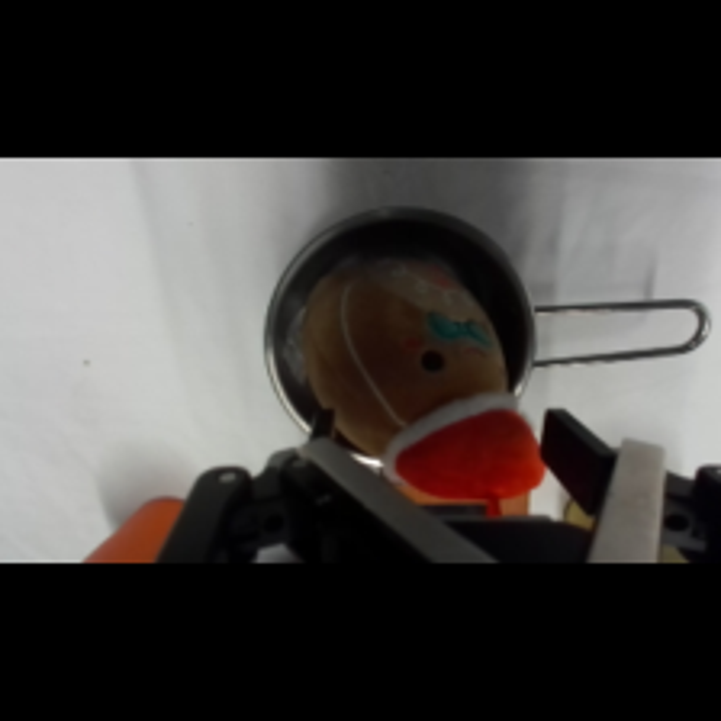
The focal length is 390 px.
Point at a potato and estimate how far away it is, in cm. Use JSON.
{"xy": [387, 349], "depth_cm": 15.0}
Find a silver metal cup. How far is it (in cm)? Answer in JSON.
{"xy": [346, 265], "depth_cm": 18.6}
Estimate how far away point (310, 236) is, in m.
0.22
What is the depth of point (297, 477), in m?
0.10
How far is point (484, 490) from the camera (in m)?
0.15
